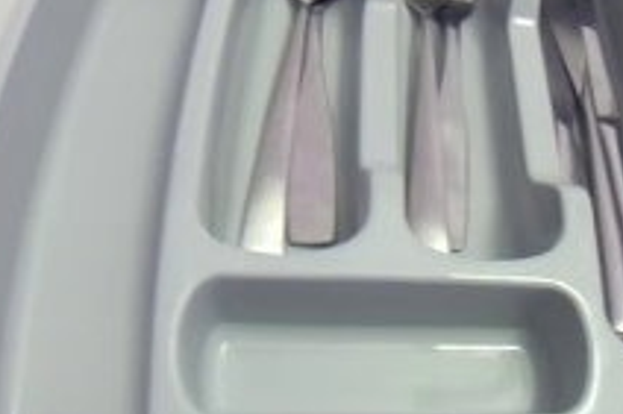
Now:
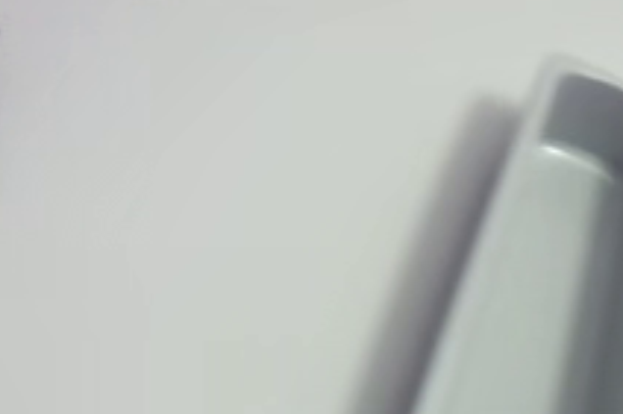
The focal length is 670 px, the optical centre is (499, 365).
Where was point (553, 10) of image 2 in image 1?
out of view
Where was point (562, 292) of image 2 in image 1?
[159, 69]
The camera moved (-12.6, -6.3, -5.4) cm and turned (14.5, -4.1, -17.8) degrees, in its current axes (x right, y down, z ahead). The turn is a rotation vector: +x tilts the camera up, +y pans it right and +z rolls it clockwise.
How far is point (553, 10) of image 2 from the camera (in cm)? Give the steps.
Match in image 1: out of view, so can't triangulate
Depth: about 46.8 cm
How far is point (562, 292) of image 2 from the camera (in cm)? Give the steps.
Match in image 1: (159, 69)
Lens distortion: too large to triangulate
Depth: about 33.8 cm
